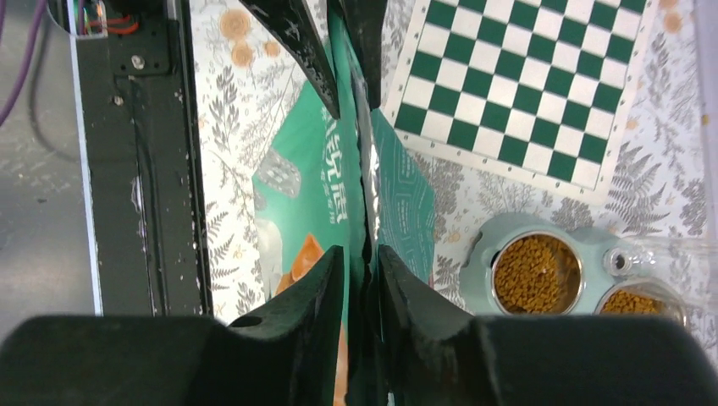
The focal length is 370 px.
Looking at this frame, should the TCP go left to align with the kibble @ (529, 277)? Format: JSON
Answer: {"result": false}
What is the forward (approach-axis) distance from the jaw tips to the kibble @ (529, 277)? Answer in centimeters. Format: JSON
Answer: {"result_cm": 15.3}
